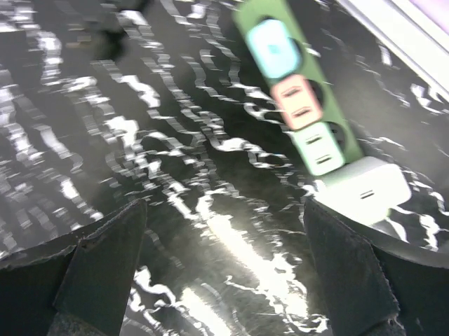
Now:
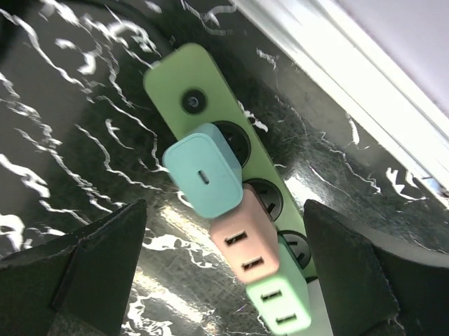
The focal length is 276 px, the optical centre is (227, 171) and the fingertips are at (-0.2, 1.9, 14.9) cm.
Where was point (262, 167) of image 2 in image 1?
[313, 75]
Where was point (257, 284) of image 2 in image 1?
[303, 131]
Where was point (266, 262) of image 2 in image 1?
[310, 111]
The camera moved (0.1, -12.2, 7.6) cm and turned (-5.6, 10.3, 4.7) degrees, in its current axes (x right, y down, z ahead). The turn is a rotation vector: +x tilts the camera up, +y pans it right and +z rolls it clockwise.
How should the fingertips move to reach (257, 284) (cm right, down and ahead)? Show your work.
Match in image 1: (303, 131)
Lens distortion: small
Corrected for the turn = (303, 131) rotated by (5.6, -10.3, -4.7) degrees = (248, 101)
Disparity in y = 101 - 284 = -183 px
Pixels from centre = 101 - 171 = -70 px
Depth = (focal length × move down - pixels from centre × move ahead) / disparity = (276 × (-12.2) - (-70) × 7.6) / (-183) = (-3367.2 - (-532)) / (-183) = -2835.2 / (-183) = 15.5 cm
Right of the camera = (x - centre x) × depth / focal length = (257 - 227) × 15.5 / 276 = 1.7 cm
Down from the camera = (y - centre y) × depth / focal length = (284 - 171) × 15.5 / 276 = 6.3 cm
Offset = (right, down, depth) - fingertips = (1.7, 6.3, 15.5) - (-0.2, 1.9, 14.9) = (1.9, 4.4, 0.6) cm
Would closing now pinch that exact spot? no
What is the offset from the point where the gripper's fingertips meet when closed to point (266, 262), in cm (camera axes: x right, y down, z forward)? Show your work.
Match in image 1: (310, 111)
Lens distortion: small
Corrected for the turn = (310, 111) rotated by (5.6, -10.3, -4.7) degrees = (253, 80)
Disparity in y = 80 - 262 = -182 px
Pixels from centre = 80 - 171 = -91 px
Depth = (focal length × move down - pixels from centre × move ahead) / disparity = (276 × (-12.2) - (-91) × 7.6) / (-182) = (-3367.2 - (-691.6)) / (-182) = -2675.6 / (-182) = 14.7 cm
Right of the camera = (x - centre x) × depth / focal length = (266 - 227) × 14.7 / 276 = 2.1 cm
Down from the camera = (y - centre y) × depth / focal length = (262 - 171) × 14.7 / 276 = 4.8 cm
Offset = (right, down, depth) - fingertips = (2.1, 4.8, 14.7) - (-0.2, 1.9, 14.9) = (2.3, 2.9, -0.2) cm
Would closing now pinch that exact spot? maybe
